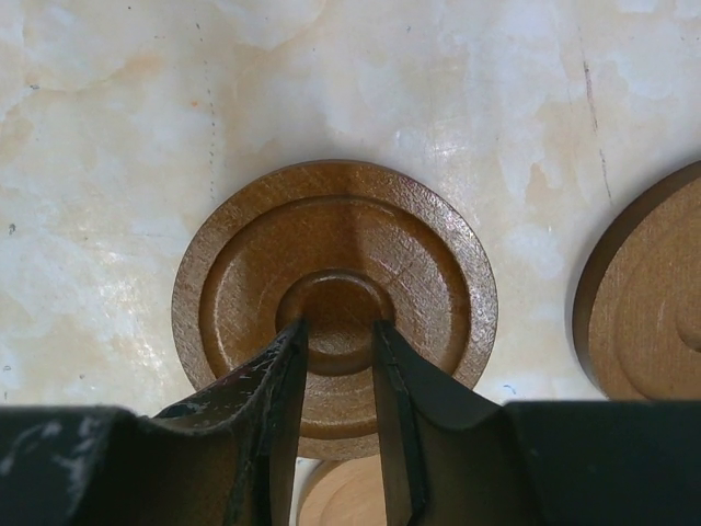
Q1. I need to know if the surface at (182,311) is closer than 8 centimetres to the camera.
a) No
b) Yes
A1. a

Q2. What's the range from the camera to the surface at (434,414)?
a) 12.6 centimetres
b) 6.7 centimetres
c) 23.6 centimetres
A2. b

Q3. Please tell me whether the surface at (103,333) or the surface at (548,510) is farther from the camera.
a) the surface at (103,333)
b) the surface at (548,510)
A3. a

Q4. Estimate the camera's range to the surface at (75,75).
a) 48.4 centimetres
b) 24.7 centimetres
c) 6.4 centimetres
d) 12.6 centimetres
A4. d

